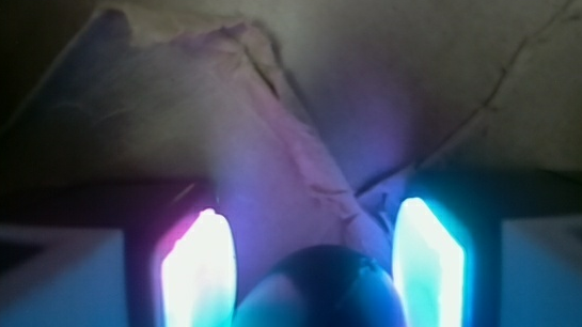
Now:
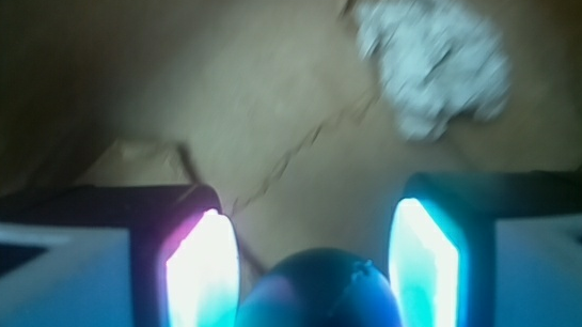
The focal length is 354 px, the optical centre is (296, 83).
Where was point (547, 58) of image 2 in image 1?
out of view
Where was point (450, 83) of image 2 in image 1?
out of view
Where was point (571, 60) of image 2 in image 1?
out of view
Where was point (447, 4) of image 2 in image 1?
out of view
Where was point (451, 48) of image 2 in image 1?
out of view
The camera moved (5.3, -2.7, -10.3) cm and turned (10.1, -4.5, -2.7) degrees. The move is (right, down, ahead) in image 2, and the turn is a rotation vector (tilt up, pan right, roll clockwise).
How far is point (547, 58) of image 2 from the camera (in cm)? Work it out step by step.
Match in image 1: out of view, so can't triangulate
Estimated depth ≈ 15.0 cm
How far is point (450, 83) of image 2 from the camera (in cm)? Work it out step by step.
Match in image 1: out of view, so can't triangulate
Estimated depth ≈ 11.9 cm
